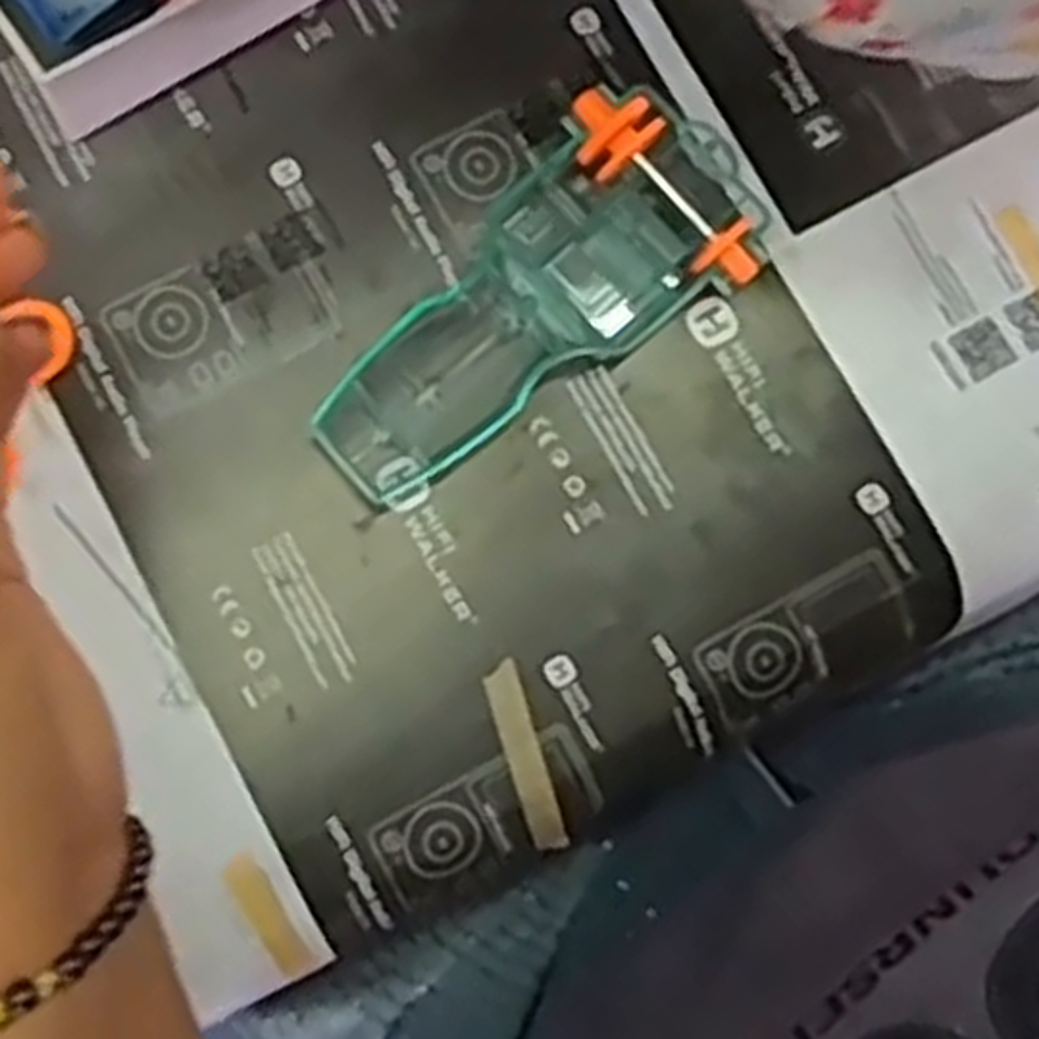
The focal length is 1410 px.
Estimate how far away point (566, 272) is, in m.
0.346
